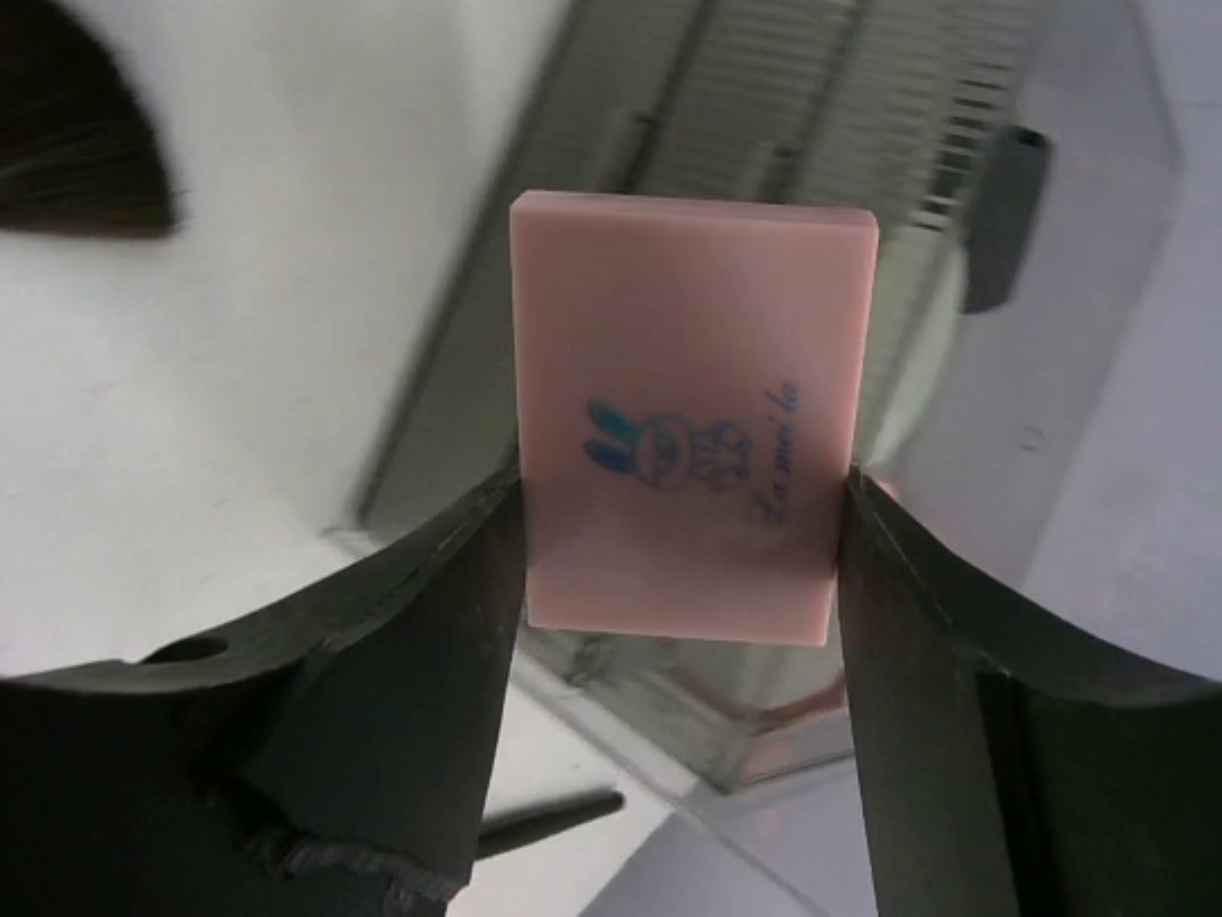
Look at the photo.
### What gripper opening do I need for the pink palette?
~5.1 centimetres.

